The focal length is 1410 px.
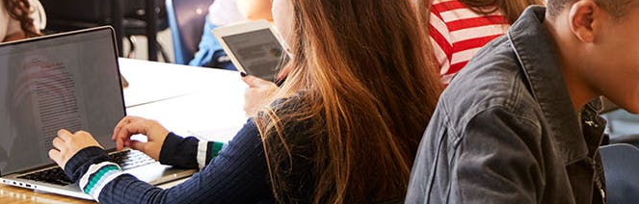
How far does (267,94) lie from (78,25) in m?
3.22

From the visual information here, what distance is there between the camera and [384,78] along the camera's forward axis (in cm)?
203

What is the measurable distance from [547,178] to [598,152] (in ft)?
0.74

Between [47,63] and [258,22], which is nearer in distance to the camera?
[47,63]

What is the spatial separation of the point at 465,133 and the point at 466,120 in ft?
0.04

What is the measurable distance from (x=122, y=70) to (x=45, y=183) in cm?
125

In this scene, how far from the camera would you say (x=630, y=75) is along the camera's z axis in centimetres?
150

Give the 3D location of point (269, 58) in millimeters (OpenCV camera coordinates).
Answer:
(-105, -94, 3037)

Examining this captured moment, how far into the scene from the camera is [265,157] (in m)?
1.98

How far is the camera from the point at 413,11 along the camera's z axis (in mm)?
2086

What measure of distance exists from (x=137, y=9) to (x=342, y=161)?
13.8 feet

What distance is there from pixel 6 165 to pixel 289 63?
61 centimetres

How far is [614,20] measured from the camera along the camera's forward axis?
58.4 inches

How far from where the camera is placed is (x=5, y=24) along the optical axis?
137 inches

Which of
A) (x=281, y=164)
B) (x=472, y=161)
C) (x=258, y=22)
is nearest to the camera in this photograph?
(x=472, y=161)

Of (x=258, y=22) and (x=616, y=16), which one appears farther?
(x=258, y=22)

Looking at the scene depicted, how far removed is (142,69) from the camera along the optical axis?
11.8ft

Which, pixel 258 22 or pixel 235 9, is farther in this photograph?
pixel 235 9

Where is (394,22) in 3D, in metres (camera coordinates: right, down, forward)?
(0.11, -0.11, 2.04)

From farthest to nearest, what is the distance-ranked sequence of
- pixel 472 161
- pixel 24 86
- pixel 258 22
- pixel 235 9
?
pixel 235 9
pixel 258 22
pixel 24 86
pixel 472 161

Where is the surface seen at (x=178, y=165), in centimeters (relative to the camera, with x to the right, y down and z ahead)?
(-24, 11, 246)

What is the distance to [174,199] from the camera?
2.07 m

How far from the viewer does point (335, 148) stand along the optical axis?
1.96m
